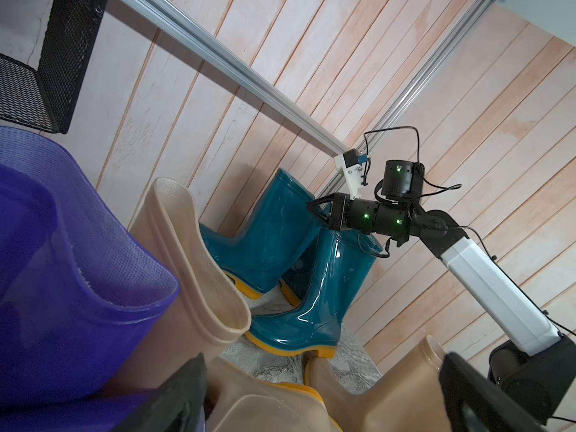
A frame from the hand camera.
- I need to center on the beige boot at x=399, y=410. Shift left or right?
A) left
B) right
- B
- how far forward must the claw go to be level with the beige boot at x=399, y=410
A) 163 mm
B) 306 mm
- A
- In image space from the wrist cam, does the gripper go up or down toward the beige boot at x=399, y=410?
A) down
B) up
- A
